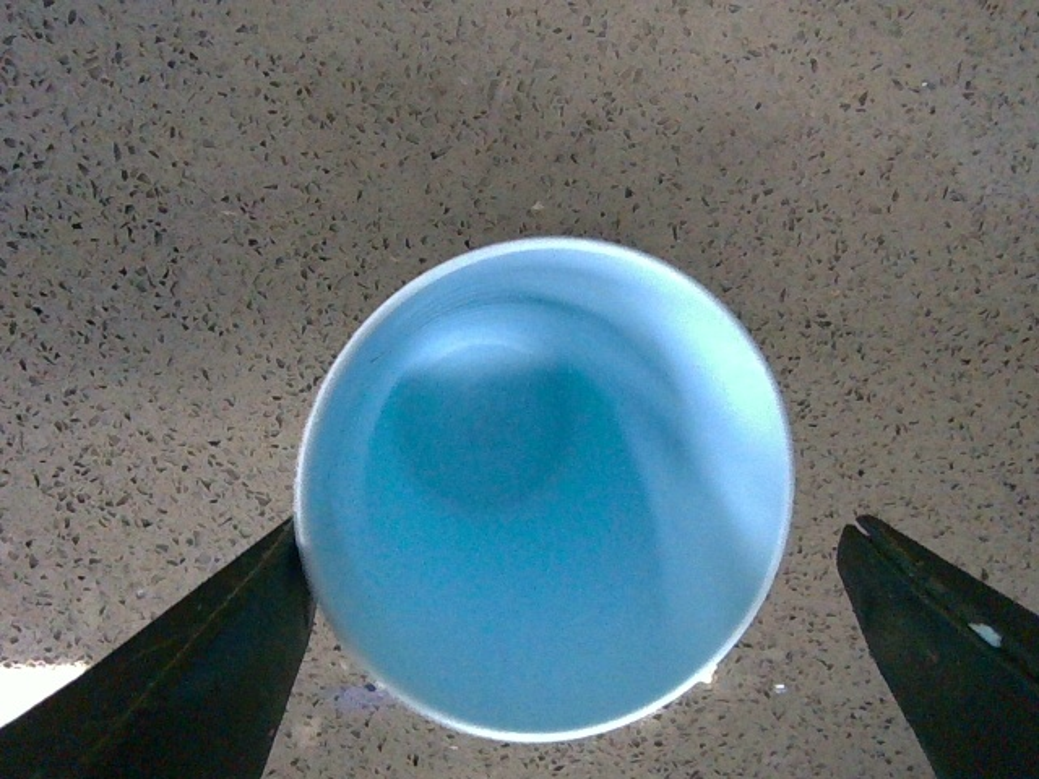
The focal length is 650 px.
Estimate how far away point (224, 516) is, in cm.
17.1
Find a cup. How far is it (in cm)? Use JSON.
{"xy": [546, 469], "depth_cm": 17.4}
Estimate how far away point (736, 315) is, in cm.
18.7
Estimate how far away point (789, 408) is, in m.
0.191
